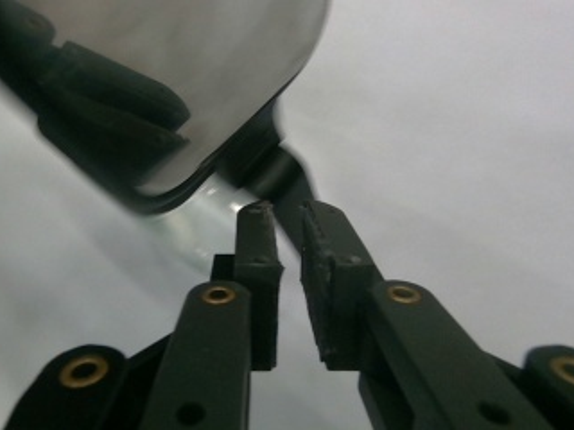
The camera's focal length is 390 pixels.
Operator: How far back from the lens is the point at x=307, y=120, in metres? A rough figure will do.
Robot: 0.22 m from the camera.
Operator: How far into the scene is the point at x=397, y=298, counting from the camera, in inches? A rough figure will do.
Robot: I'd say 3 in.
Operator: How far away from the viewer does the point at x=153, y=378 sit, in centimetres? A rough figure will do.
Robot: Estimated at 6 cm.
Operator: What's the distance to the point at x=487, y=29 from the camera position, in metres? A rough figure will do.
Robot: 0.22 m from the camera.
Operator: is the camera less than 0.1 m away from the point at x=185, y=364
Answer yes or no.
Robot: yes
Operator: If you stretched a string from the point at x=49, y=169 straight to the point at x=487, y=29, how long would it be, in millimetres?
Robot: It comes to 275 mm.
